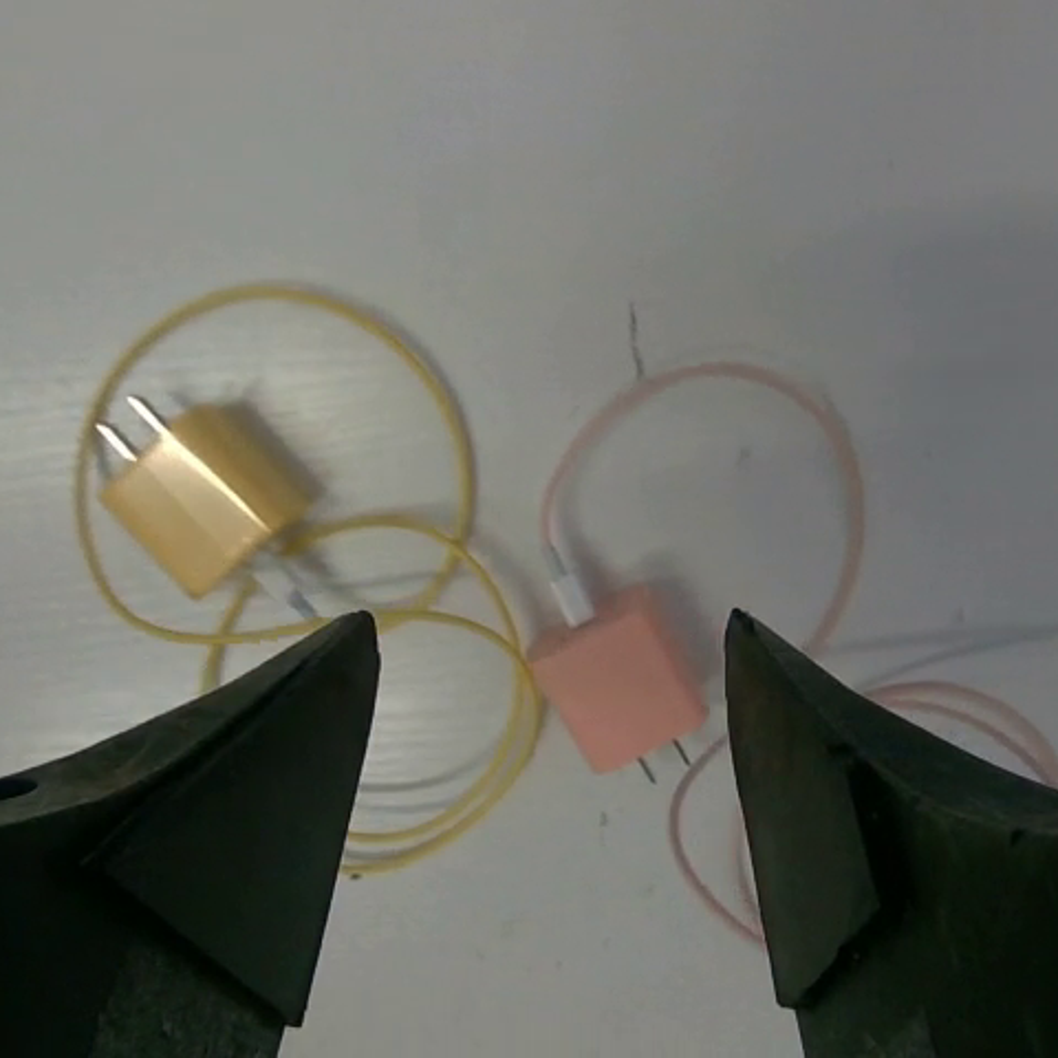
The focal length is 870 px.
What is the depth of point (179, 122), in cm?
25.1
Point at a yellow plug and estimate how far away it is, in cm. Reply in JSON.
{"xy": [203, 501], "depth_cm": 24.7}
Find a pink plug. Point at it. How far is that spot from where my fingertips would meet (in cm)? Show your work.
Where the fingertips would meet: at (546, 632), depth ≈ 14.9 cm
Pink plug: at (616, 684), depth ≈ 26.0 cm
Ahead = object depth - fingertip depth = 26.0 - 14.9 = 11.1 cm
Right of the fingertips ≈ 1.7 cm
Down from the fingertips ≈ 2.9 cm
Distance = sqrt(ahead^2 + right^2 + down^2) = sqrt(11.1^2 + 1.7^2 + 2.9^2) = 11.6 cm
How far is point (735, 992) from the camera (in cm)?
30.9
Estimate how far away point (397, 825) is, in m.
0.295
